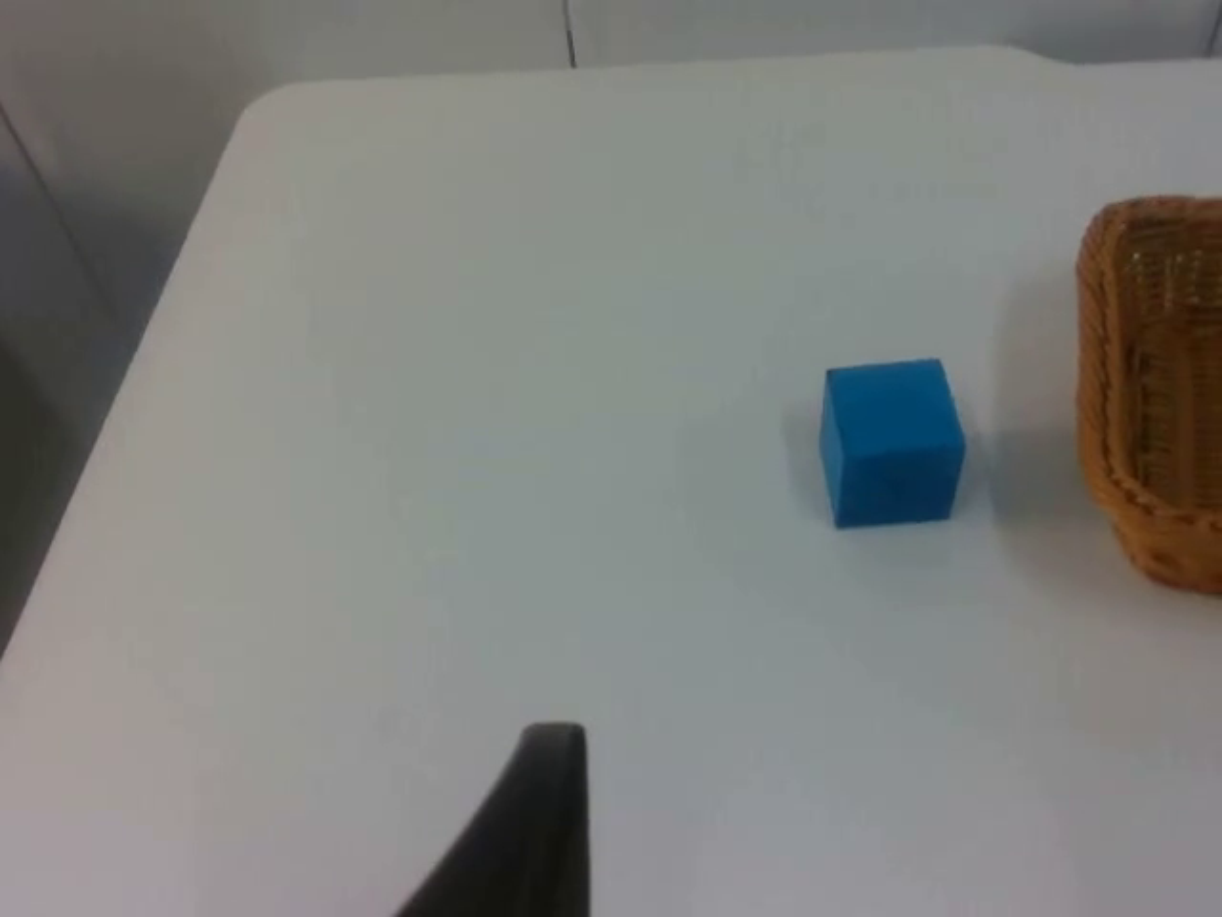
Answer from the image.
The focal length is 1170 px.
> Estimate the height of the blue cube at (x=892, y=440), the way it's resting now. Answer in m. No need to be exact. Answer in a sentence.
In this pose, the height of the blue cube at (x=892, y=440) is 0.05 metres.
